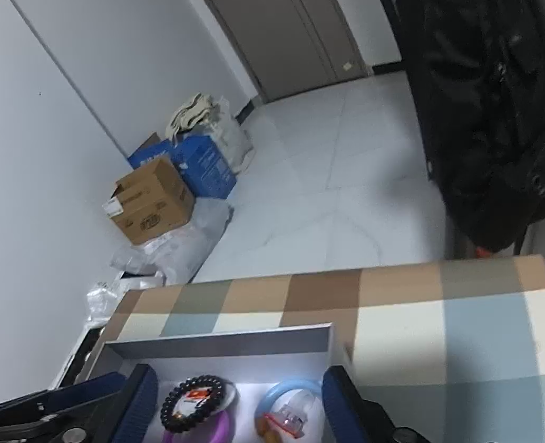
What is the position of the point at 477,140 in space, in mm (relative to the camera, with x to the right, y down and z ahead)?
(221, -99, 295)

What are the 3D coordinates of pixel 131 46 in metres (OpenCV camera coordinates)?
(-0.689, -0.959, 1.413)

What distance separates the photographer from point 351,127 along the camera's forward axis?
5.058 feet

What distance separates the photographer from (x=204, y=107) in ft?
4.450

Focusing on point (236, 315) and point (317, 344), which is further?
point (236, 315)

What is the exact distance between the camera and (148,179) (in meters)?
1.041

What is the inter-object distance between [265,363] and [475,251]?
2.352 feet

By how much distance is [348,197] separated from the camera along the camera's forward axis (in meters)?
1.101

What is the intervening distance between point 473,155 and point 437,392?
0.884 feet

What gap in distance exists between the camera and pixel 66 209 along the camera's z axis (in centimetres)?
100.6

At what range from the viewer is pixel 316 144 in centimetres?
153.3

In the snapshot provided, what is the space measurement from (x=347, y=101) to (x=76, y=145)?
1.496 metres

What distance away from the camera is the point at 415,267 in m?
0.236

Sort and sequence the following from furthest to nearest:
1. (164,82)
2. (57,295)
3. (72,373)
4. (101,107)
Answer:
(164,82) > (101,107) > (57,295) > (72,373)

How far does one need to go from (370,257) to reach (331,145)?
29.71 inches

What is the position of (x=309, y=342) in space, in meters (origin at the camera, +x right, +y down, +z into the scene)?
(0.021, 0.064, 0.166)

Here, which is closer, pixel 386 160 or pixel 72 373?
pixel 72 373

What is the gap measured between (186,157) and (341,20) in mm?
1577

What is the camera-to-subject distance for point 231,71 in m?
2.324

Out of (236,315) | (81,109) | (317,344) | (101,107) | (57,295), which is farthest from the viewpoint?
(101,107)

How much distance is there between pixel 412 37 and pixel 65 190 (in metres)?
1.145

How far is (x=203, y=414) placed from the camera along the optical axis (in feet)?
0.581
